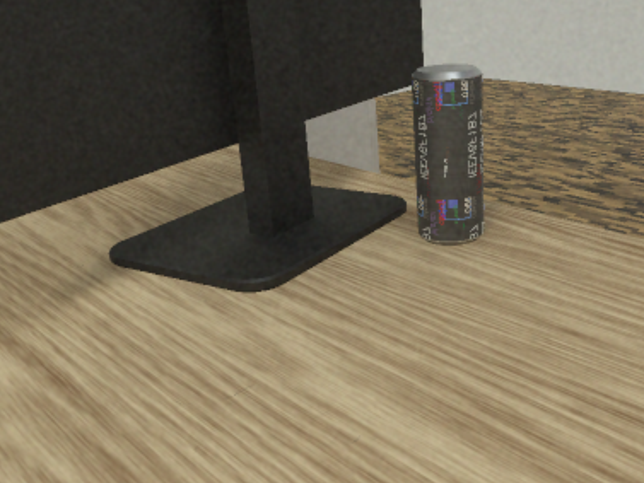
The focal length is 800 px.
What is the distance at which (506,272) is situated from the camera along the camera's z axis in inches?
22.16

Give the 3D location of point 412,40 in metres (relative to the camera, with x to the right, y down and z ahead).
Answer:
(0.095, -0.210, 0.833)

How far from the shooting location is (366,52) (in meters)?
0.767

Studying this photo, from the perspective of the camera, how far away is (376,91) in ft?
2.594

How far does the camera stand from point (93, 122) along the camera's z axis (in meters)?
0.525

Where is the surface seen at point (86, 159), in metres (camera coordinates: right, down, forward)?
(-0.149, -0.052, 0.524)

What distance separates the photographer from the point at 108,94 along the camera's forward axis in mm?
532

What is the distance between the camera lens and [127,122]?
0.547 metres

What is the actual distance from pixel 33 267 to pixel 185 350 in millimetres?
226

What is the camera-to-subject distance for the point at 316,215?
0.690 metres

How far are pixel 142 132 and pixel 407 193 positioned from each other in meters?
0.292

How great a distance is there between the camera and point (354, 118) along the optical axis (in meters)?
2.910

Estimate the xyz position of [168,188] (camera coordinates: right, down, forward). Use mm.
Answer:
(-159, -55, 852)

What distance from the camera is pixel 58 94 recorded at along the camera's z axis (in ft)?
1.648
